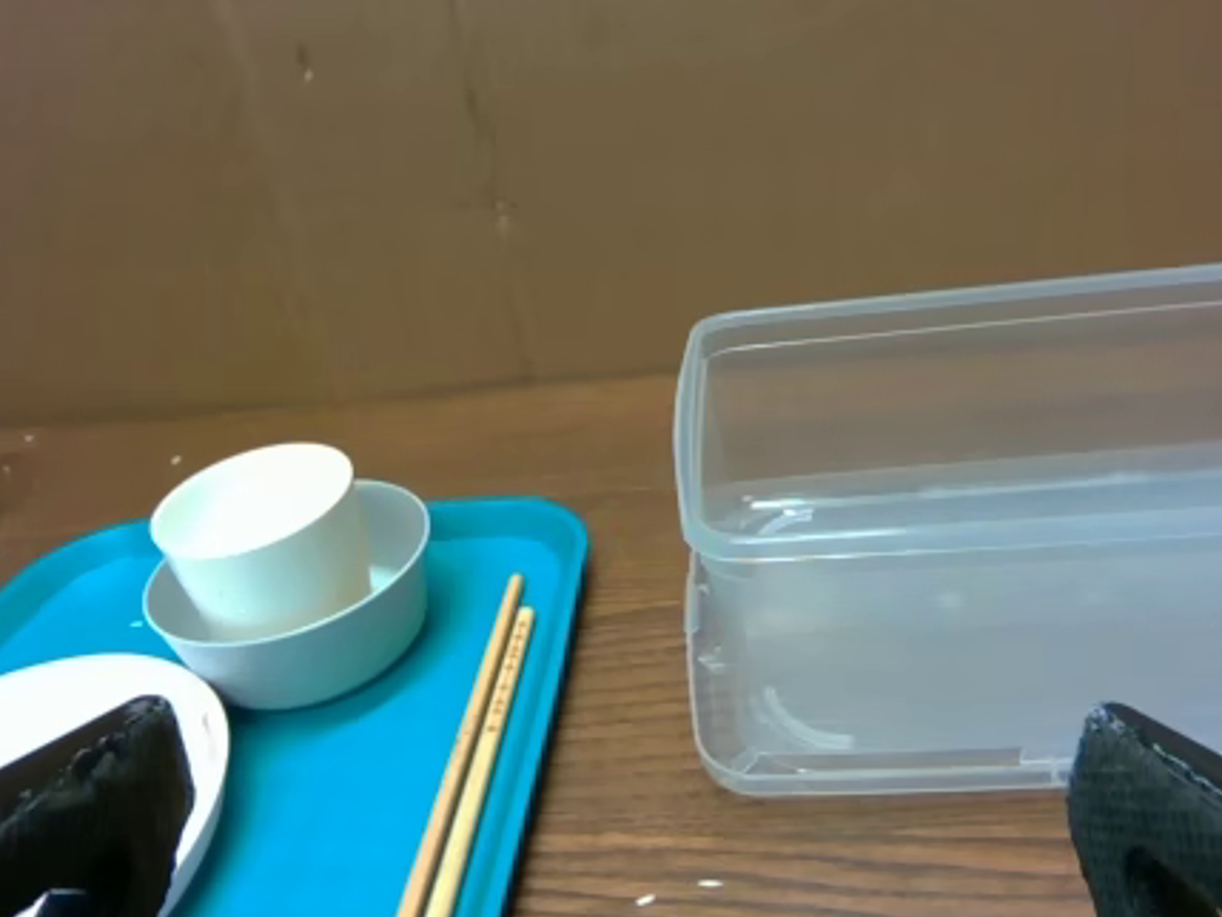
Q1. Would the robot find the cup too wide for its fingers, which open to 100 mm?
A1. No.

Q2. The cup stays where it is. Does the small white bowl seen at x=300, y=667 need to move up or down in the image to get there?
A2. Up.

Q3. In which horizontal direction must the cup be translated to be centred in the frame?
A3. Right.

